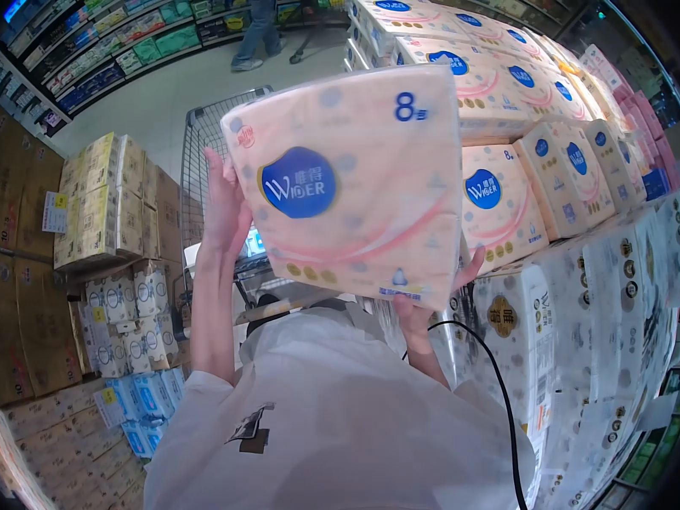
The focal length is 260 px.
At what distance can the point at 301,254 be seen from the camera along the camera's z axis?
1.079 ft

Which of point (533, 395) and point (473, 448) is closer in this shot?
point (473, 448)

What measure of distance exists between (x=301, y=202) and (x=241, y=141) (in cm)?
10.1

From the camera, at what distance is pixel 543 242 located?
44.7 cm

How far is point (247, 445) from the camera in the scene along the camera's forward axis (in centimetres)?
20.0

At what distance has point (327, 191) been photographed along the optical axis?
0.833 feet

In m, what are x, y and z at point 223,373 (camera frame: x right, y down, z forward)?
(-0.180, 0.186, 0.349)

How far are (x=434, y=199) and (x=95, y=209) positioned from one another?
857mm

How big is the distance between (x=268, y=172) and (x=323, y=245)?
10.4 centimetres

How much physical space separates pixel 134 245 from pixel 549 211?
1.158 m

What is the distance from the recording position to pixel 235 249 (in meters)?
0.322

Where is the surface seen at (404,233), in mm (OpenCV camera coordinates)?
(61, -20, 245)

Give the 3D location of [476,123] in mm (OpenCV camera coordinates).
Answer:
(270, -256, 412)

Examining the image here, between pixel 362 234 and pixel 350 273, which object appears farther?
pixel 350 273

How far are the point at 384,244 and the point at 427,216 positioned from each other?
57 mm

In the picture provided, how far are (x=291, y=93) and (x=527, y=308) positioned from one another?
44.3 cm

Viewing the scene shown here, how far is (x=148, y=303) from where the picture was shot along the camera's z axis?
0.744 metres

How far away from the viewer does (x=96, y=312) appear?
1.953 ft

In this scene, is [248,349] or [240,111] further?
[248,349]

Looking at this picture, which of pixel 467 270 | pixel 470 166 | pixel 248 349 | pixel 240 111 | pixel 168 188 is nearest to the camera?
pixel 240 111

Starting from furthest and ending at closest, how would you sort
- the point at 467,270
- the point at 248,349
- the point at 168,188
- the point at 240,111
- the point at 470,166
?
the point at 168,188, the point at 248,349, the point at 470,166, the point at 467,270, the point at 240,111

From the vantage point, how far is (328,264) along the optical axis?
0.317m

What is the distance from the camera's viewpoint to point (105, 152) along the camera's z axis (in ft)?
1.723
